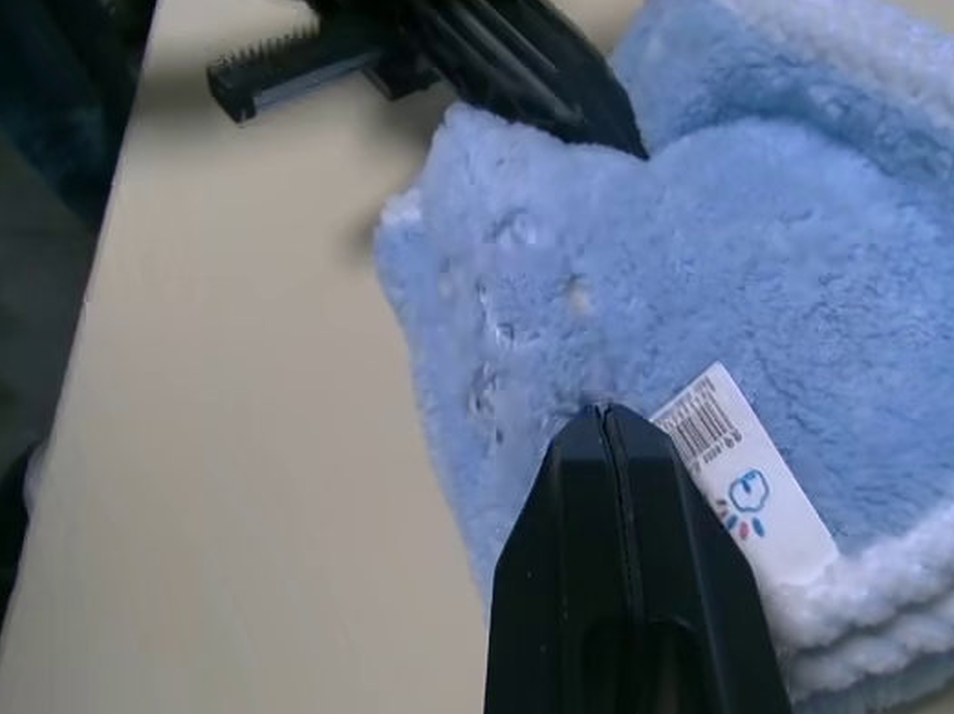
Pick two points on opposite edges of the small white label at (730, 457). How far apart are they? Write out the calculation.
Actual size ~ 4.1 cm
Edges: (684, 388), (813, 581)
Size in pixels = sqrt((813 - 684)**2 + (581 - 388)**2) = 232 px
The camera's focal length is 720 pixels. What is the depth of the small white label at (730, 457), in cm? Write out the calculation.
Distance = focal length * actual size / size in pixels = 720 * 4.1 / 232 = 12.7 cm
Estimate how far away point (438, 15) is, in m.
0.209
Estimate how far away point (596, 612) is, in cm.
8.2
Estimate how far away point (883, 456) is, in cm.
11.5
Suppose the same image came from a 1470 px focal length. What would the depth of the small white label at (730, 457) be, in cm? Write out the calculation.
Distance = focal length * actual size / size in pixels = 1470 * 4.1 / 232 = 26.0 cm
